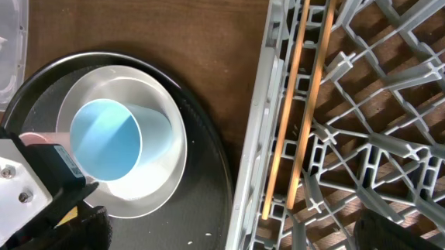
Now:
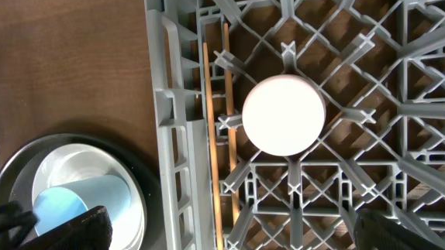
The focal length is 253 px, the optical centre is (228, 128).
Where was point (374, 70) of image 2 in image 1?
out of view
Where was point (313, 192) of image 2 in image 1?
[390, 172]
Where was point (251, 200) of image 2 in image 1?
[315, 168]
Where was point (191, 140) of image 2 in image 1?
[278, 81]
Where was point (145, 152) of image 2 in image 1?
[200, 93]
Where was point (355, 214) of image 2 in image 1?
[437, 205]
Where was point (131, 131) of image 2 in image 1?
[189, 67]
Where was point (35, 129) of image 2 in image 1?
[75, 44]
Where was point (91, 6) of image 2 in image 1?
out of view
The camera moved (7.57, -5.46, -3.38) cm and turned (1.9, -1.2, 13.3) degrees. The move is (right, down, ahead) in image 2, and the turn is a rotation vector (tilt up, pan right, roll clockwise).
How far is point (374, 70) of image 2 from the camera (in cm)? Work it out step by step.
In image 1: out of view, so can't triangulate
Depth by eye ≈ 25.2 cm
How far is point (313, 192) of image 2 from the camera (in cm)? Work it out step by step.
In image 1: (390, 172)
Lens distortion: small
Corrected for the turn = (390, 172) rotated by (-1.9, 1.2, -13.3) degrees = (405, 141)
Shift in x = 405 − 313 = 92 px
Pixels from centre = 405 − 228 = 177 px
Depth = (focal length × move right − pixels from centre × move ahead) / shift = (253 × 7.57 − 177 × (-3.38)) / 92 = (1915.21 − (-598.26)) / 92 = 2513.47 / 92 = 27.3 cm
